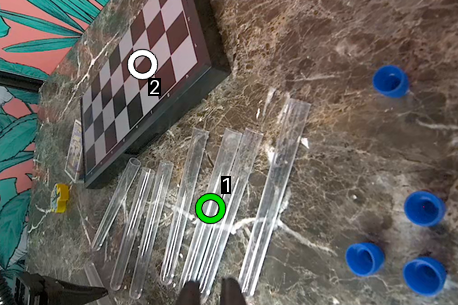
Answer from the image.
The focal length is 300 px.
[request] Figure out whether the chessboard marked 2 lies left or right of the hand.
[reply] left
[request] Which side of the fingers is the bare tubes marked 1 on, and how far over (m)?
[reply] 0.003 right
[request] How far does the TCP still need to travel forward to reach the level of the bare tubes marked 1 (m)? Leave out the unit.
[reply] 0.156
